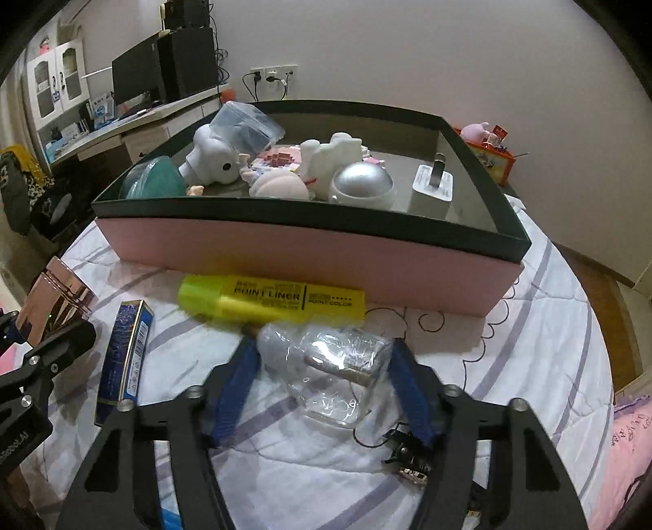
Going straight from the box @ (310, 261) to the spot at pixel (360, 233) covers 29 mm.
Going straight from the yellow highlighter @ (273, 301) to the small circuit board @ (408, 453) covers 93 mm.
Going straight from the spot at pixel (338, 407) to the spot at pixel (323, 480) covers 34 mm.
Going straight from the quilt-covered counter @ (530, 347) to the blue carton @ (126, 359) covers 226 mm.
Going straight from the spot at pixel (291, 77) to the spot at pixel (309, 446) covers 1329 mm.
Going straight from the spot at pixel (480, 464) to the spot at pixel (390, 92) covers 1266 mm.
